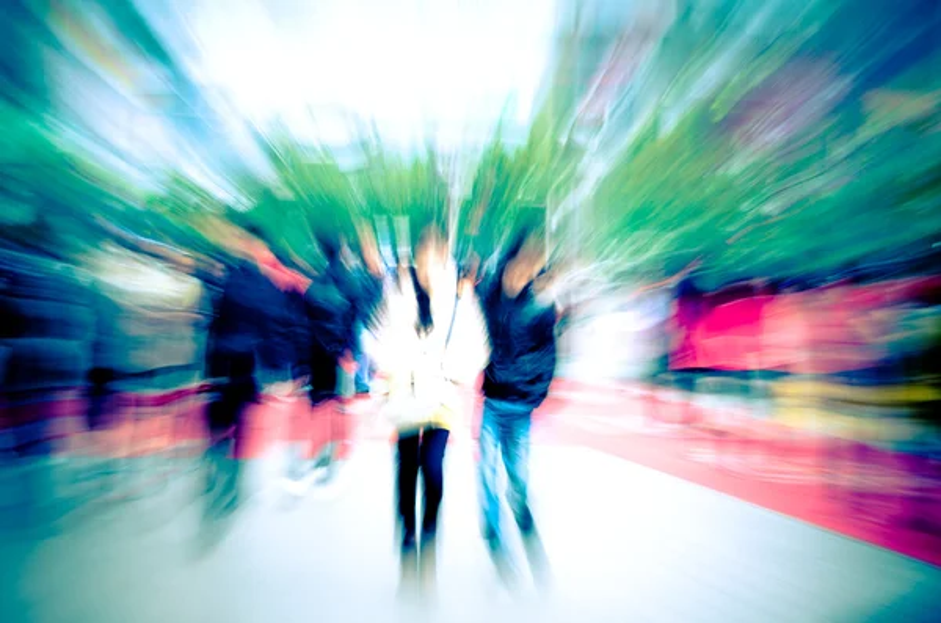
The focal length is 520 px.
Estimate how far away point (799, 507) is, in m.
2.267
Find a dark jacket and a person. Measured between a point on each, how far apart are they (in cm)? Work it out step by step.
Dark jacket: at (518, 344), depth ≈ 248.6 cm
Person: at (425, 382), depth ≈ 248.7 cm
Difference in the image plane ≈ 47.3 cm
Depth difference = 248.7 − 248.6 = 0.1 cm
Total distance = √(difference in the image plane² + depth difference²) = √(47.3² + 0.1²) = 47.3 cm
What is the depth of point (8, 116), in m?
2.367
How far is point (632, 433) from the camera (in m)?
2.403
